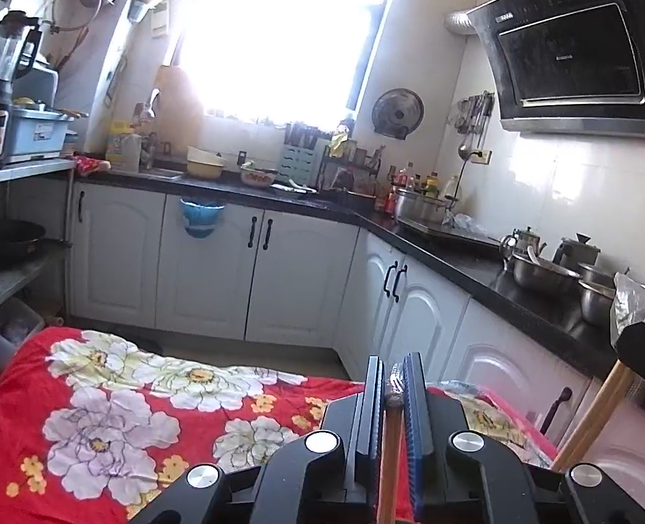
> Where in the image do you see a red floral cloth, and how far from the camera (in feet)? It may not be in the frame, in which case answer absent.
<99, 442>, 1.1 feet
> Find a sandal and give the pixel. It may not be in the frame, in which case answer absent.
absent
